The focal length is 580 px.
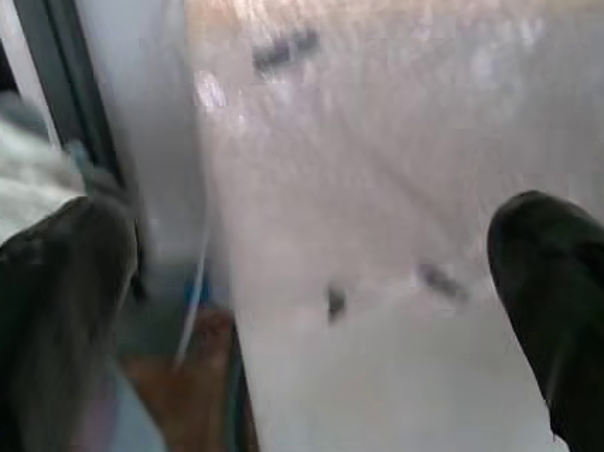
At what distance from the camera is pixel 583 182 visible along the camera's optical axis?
429 millimetres

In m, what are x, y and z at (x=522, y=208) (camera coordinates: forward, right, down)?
(0.097, 0.037, -0.003)

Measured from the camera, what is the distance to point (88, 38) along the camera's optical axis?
0.906 m

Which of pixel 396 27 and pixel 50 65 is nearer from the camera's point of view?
pixel 396 27

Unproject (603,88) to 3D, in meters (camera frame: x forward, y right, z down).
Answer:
(0.391, 0.204, -0.094)

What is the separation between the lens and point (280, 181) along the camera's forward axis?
1.475 ft

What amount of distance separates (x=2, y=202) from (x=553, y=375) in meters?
0.450

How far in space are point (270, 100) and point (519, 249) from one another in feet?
1.121

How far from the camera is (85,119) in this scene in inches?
37.46

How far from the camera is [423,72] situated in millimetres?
395

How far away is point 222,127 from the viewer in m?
0.437

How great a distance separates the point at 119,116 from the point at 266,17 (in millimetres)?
661

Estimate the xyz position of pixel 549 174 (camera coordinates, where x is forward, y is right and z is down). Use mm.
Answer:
(428, 182, -38)

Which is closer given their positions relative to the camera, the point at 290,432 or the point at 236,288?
the point at 236,288

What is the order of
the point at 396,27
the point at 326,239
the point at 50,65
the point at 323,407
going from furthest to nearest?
the point at 50,65 > the point at 323,407 > the point at 326,239 > the point at 396,27

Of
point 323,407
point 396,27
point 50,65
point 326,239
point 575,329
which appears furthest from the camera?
point 50,65

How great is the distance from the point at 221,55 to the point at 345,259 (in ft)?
0.628

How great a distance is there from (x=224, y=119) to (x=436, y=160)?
16.2 centimetres

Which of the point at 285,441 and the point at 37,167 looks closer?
the point at 37,167

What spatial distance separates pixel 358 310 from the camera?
51.1 cm

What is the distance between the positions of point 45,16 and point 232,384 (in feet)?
2.208

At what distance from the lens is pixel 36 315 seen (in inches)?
2.55

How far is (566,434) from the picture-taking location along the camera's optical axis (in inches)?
3.20
